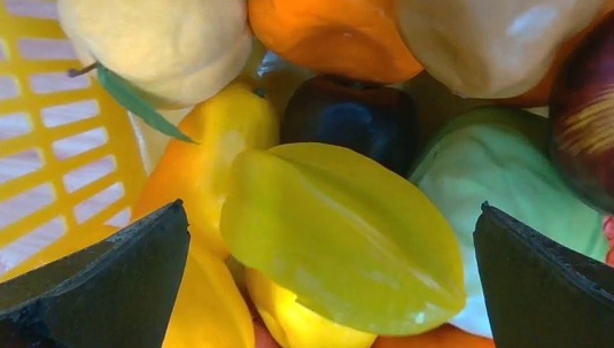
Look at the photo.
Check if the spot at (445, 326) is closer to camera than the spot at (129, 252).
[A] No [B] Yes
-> [A] No
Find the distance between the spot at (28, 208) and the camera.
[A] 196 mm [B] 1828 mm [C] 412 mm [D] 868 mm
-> [A] 196 mm
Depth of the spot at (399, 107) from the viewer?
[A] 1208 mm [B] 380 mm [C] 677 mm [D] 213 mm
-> [D] 213 mm
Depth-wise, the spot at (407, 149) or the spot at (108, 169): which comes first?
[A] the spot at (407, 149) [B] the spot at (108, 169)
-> [A] the spot at (407, 149)
